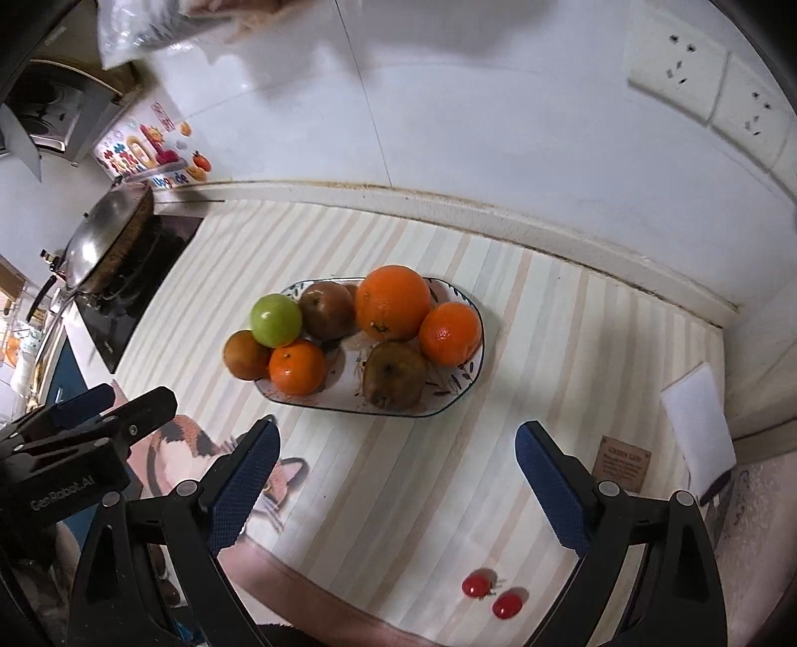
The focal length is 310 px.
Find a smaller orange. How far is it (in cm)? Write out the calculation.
Position in the image: (449, 335)
Opposite edges: (427, 357), (474, 310)
Apparent size = √((474 - 427)² + (357 - 310)²) = 66 px
Physical size ≈ 6.2 cm
Depth = focal length × physical size / apparent size = 310 × 6.2 / 66 = 29.1 cm
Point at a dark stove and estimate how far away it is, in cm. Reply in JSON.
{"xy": [162, 239], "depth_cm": 52.1}
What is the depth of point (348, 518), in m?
0.277
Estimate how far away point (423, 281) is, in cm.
29.7
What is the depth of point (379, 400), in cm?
26.8
